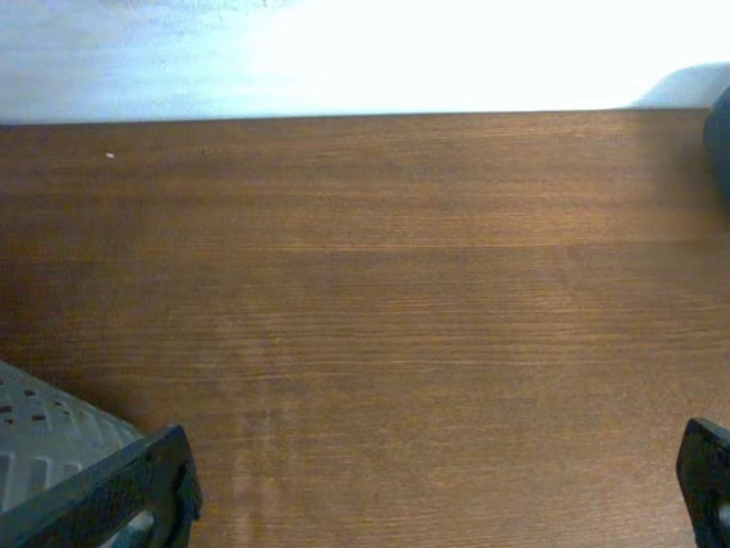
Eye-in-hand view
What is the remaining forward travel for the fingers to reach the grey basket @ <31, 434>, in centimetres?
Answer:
9.3 cm or so.
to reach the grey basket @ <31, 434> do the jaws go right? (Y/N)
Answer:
N.
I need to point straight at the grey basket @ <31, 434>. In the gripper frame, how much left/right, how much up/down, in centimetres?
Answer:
The gripper should go 18.1 cm to the left and 8.7 cm down.
